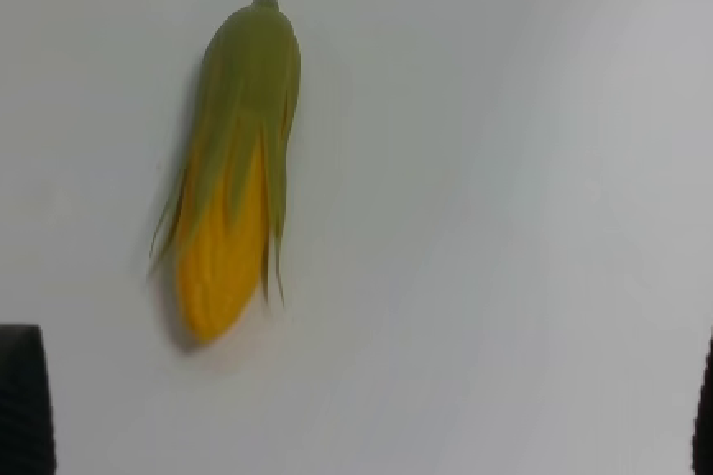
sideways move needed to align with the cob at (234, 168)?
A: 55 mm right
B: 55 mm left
B
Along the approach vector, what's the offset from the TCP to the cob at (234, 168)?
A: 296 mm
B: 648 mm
A
